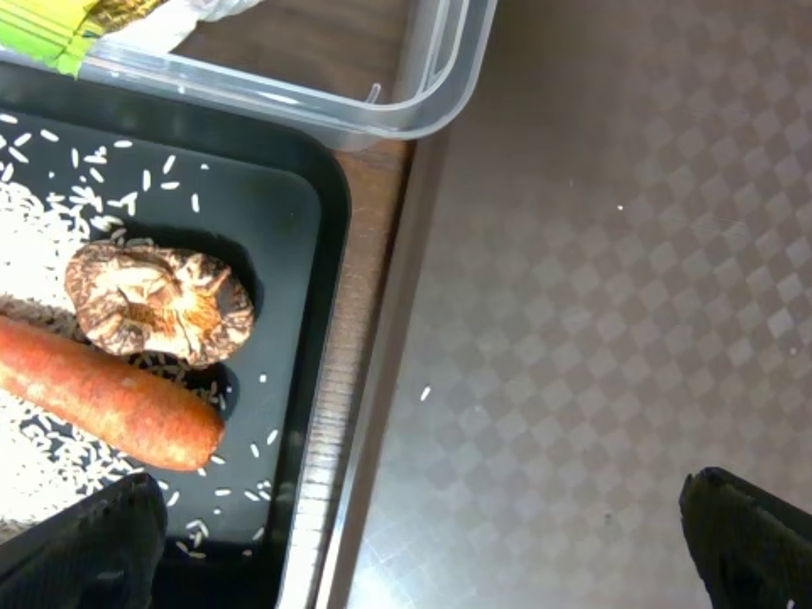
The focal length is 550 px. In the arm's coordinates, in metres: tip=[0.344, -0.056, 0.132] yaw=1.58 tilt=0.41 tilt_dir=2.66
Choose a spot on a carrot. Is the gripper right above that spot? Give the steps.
Carrot: pixel (49, 373)
Where the gripper would land: (356, 355)
Gap right in the picture ≈ -0.107 m
Gap up in the picture ≈ 0.001 m
Picture right, in the arm's axes = (cos(yaw), sin(yaw)) = (cos(1.58), sin(1.58)) = (-0.009, 1.000)
Picture up, in the arm's axes = (-sin(yaw), cos(yaw)) = (-1.000, -0.009)
Move = gap right × picture right + gap up × picture up = -0.107 × (-0.009, 1.000) + 0.001 × (-1.000, -0.009) = (0.000, -0.107) m
New position = tip + move = (0.344, -0.056) + (0.000, -0.107) = (0.344, -0.163) m
Length of the move = √(0.000² + (-0.107)²) = 0.107 m
Lined up (within 0.02 m)? 0.107 ≥ 0.02, so no
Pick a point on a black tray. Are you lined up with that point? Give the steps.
Black tray: pixel (303, 254)
Where the gripper would land: (356, 355)
Gap right in the picture ≈ -0.021 m
Gap up in the picture ≈ 0.041 m
Picture right, in the arm's axes = (cos(yaw), sin(yaw)) = (cos(1.58), sin(1.58)) = (-0.009, 1.000)
Picture up, in the arm's axes = (-sin(yaw), cos(yaw)) = (-1.000, -0.009)
Move = gap right × picture right + gap up × picture up = -0.021 × (-0.009, 1.000) + 0.041 × (-1.000, -0.009) = (-0.041, -0.021) m
New position = tip + move = (0.344, -0.056) + (-0.041, -0.021) = (0.303, -0.077) m
Length of the move = √((-0.041)² + (-0.021)²) = 0.046 m
Lined up (within 0.02 m)? 0.046 ≥ 0.02, so no
